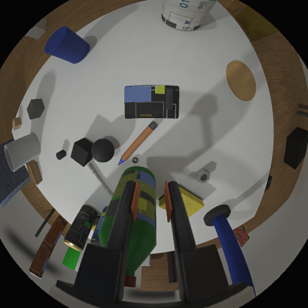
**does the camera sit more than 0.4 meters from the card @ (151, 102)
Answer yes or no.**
no

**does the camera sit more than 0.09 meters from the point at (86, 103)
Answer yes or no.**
yes

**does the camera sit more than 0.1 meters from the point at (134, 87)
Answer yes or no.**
yes

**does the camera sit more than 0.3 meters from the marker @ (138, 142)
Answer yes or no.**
no

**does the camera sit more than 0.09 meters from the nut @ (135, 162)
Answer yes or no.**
yes

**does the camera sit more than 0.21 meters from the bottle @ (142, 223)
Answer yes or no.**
no

